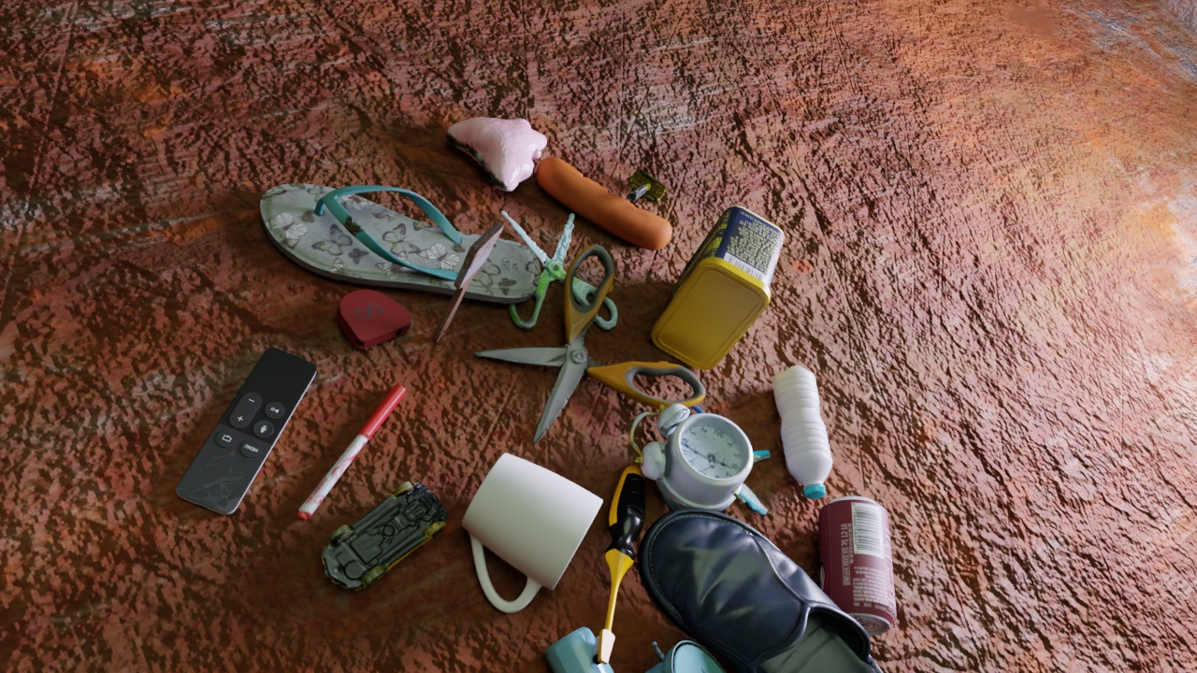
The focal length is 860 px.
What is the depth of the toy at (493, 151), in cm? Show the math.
Opposite edges: (460, 121), (525, 180)
Physical size across the view ≈ 9.4 cm
Size in the image = √((525 - 460)² + (180 - 121)²) = 88 px
Distance = focal length · physical size / size in the image = 860 · 9.4 / 88 = 91.9 cm
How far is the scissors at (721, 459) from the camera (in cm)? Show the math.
Opposite edges: (665, 456), (770, 456)
Physical size across the view ≈ 10.0 cm
Size in the image = 770 - 665 = 105 px
Distance = focal length · physical size / size in the image = 860 · 10.0 / 105 = 81.9 cm
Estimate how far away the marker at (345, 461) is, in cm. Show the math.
Opposite edges: (402, 386), (299, 519)
Physical size across the view ≈ 13.7 cm
Size in the image = √((402 - 299)² + (519 - 386)²) = 168 px
Distance = focal length · physical size / size in the image = 860 · 13.7 / 168 = 70.1 cm
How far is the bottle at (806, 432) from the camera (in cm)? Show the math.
Opposite edges: (790, 366), (816, 498)
Physical size across the view ≈ 13.5 cm
Size in the image = √((816 - 790)² + (498 - 366)²) = 135 px
Distance = focal length · physical size / size in the image = 860 · 13.5 / 135 = 86.0 cm
